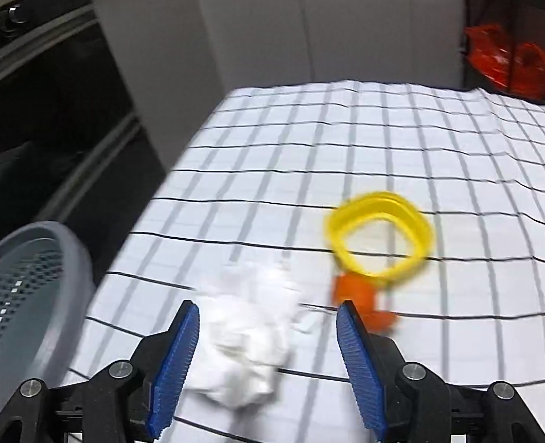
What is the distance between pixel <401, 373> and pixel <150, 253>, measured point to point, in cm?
about 23.8 centimeters

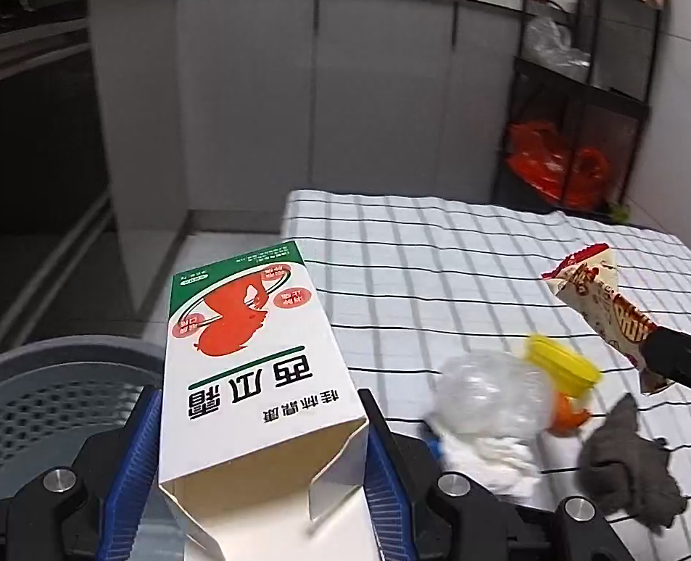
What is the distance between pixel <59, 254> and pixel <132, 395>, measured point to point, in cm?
about 32.7 centimeters

